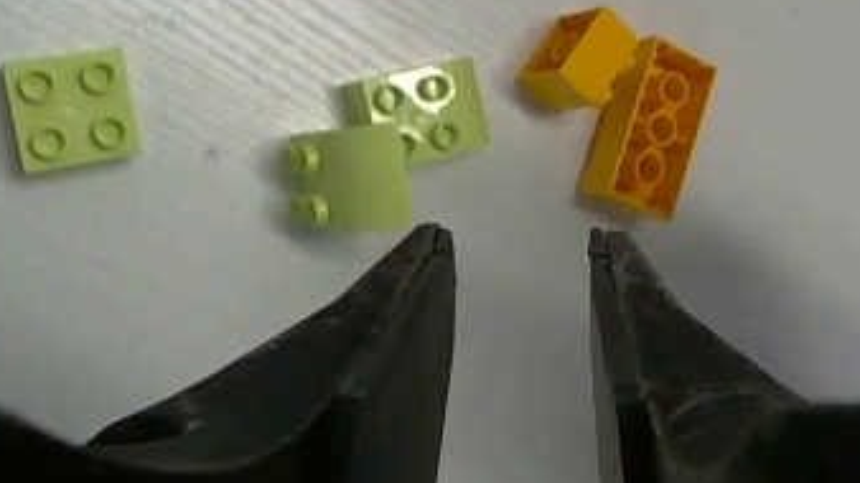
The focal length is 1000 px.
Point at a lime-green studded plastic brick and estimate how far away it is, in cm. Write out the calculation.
Location: (75, 118)
Edge pixels: (62, 56), (83, 164)
Size in the image = √((83 - 62)² + (164 - 56)²) = 110 px
Actual size ≈ 3.1 cm
Depth = focal length · actual size / size in the image = 1000 · 3.1 / 110 = 28.2 cm
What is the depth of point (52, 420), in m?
0.29
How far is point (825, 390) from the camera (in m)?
0.45
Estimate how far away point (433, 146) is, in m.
0.33
